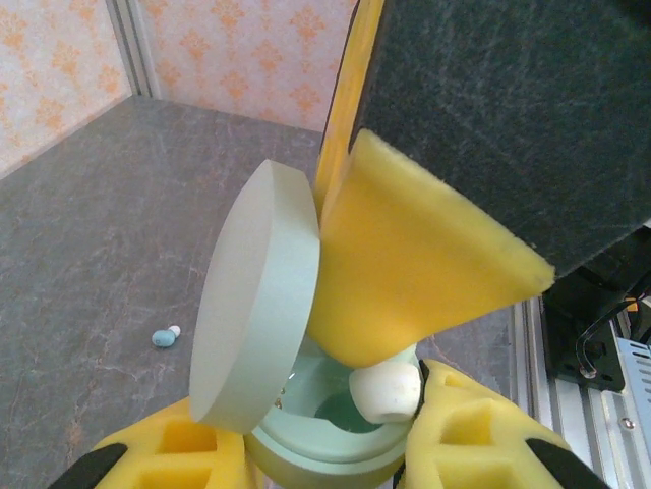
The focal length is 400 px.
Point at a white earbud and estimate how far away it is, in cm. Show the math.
Pixel: (387, 392)
Opposite edges: (355, 405), (423, 378)
Size in pixels = sqrt((423 - 355)**2 + (405 - 378)**2) = 73 px
Physical size ~ 1.4 cm
Distance = focal length * physical size / size in pixels = 400 * 1.4 / 73 = 7.7 cm
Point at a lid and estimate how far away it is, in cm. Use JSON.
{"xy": [254, 307], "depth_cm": 5.4}
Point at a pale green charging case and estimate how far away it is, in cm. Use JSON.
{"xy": [306, 448], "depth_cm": 6.6}
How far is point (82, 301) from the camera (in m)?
0.428
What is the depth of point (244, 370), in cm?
5.5
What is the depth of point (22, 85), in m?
0.584
